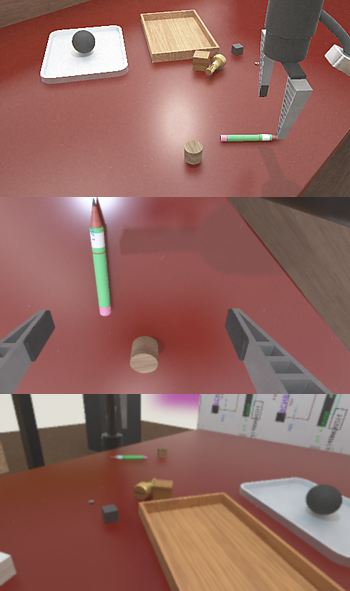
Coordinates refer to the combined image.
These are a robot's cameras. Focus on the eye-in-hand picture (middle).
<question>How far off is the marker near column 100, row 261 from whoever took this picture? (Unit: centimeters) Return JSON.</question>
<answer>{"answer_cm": 21.1}</answer>
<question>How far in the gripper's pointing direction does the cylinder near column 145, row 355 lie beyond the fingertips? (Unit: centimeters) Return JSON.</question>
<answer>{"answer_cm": 7.5}</answer>
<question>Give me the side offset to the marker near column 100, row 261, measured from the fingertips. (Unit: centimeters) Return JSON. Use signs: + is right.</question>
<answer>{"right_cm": -4.5}</answer>
